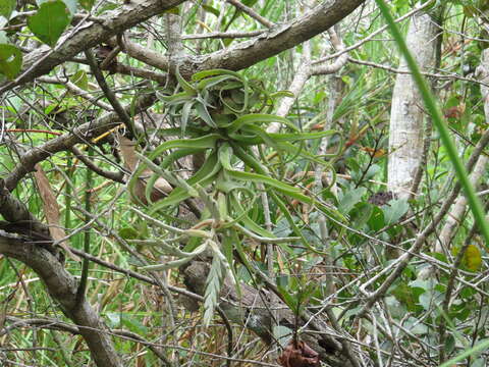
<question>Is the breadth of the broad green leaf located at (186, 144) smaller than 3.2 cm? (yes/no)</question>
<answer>Yes.</answer>
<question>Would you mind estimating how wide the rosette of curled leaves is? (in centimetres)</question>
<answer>35 cm.</answer>
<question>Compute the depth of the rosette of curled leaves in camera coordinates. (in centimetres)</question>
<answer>129 cm.</answer>
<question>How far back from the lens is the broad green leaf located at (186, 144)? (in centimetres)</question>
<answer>134 cm.</answer>
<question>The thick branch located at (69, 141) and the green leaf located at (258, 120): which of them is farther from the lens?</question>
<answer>The thick branch.</answer>
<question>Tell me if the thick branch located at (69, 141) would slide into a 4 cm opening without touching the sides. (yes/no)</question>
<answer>Yes.</answer>
